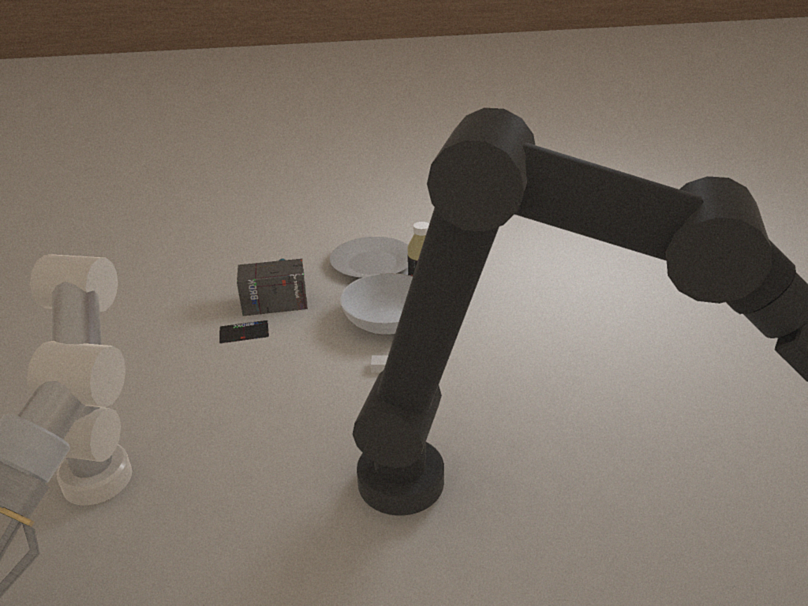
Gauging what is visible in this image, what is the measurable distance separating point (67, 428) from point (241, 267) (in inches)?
22.77

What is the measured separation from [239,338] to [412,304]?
22.28 inches

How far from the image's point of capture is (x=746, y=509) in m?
0.873

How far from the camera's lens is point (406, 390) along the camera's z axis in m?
0.788

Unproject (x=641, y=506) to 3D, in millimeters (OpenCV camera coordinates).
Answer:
(302, 260, 880)

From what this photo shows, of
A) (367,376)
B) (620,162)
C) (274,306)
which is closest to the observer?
(367,376)

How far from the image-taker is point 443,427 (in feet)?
3.322

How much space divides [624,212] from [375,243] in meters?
0.891

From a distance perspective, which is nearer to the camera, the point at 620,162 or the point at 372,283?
the point at 372,283

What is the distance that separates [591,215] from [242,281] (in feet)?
2.496

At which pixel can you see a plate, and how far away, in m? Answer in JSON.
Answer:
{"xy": [370, 256], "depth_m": 1.444}

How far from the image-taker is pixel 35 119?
230.5cm

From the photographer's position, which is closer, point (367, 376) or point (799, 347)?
point (799, 347)

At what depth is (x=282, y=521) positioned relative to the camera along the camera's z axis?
87.5cm

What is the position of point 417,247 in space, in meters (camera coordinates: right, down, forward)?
(0.025, -0.101, 1.250)

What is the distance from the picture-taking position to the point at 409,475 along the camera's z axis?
0.871 m

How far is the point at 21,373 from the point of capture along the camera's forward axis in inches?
45.08

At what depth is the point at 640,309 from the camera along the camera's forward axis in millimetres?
1260

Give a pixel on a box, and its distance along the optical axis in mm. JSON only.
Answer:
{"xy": [271, 287], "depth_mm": 1250}
